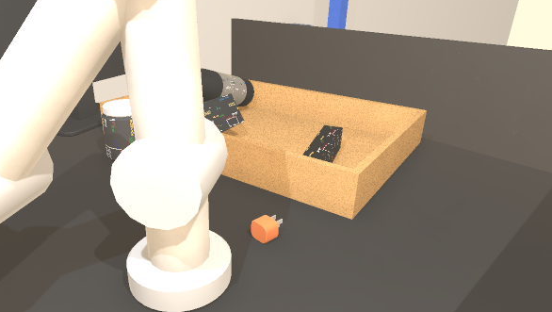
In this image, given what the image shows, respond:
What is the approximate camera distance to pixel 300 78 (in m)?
1.245

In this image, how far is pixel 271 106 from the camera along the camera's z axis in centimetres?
107.9

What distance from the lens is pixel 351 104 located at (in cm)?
95.7

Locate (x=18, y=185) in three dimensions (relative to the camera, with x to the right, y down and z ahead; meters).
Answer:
(-0.239, 0.027, 0.348)

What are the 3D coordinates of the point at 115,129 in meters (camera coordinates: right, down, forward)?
(-0.298, -0.049, 0.710)

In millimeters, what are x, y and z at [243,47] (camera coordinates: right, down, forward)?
(-115, -381, 1383)

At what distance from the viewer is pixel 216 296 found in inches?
16.71

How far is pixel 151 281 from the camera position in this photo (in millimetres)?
400

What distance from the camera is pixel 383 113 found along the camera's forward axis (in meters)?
0.924

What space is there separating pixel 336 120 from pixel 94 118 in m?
0.601

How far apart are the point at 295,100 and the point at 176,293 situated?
0.717m

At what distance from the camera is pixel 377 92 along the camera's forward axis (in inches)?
42.55

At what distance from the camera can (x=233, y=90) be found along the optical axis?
3.135 feet

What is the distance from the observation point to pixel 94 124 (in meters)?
0.907
